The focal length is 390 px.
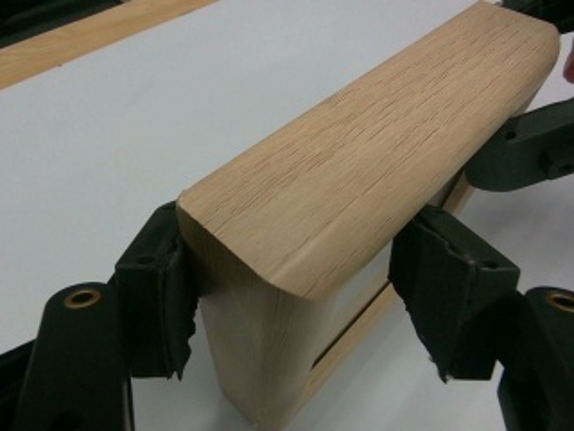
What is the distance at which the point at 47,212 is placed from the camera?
21.4 centimetres

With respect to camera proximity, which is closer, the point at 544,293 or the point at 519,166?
the point at 544,293

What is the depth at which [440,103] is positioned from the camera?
0.091 metres

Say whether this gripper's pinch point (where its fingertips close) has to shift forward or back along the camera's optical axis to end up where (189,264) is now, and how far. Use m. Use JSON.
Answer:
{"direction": "back", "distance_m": 0.030}

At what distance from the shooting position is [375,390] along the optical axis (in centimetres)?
17.1

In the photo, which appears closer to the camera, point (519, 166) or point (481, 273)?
point (481, 273)

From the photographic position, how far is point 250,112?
27.8cm

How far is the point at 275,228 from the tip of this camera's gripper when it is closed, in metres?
0.045

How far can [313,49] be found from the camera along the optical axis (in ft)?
1.099

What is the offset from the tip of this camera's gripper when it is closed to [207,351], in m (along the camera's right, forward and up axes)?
(-0.039, 0.061, -0.054)

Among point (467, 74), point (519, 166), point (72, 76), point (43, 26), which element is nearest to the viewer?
point (467, 74)

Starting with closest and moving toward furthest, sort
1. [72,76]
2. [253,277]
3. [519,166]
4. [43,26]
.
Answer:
[253,277] → [519,166] → [72,76] → [43,26]

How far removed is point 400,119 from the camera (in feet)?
0.285

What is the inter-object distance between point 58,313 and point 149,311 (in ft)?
0.050

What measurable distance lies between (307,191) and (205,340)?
128 mm

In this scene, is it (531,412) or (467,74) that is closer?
(531,412)

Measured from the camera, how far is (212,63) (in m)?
0.313

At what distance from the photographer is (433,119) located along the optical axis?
3.45 inches

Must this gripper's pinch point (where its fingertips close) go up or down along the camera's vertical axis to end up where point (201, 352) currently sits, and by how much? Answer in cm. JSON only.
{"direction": "down", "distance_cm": 5.5}

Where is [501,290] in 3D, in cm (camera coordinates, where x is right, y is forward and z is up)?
(3.8, 7.1, -1.3)

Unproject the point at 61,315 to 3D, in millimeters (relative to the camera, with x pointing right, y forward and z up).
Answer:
(-37, 61, -16)

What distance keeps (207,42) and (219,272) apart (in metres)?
0.309

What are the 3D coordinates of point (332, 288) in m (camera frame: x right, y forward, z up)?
(0.008, 0.067, -0.012)

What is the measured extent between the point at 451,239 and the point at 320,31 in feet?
1.065

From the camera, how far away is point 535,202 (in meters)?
0.245

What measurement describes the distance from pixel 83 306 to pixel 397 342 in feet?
0.508
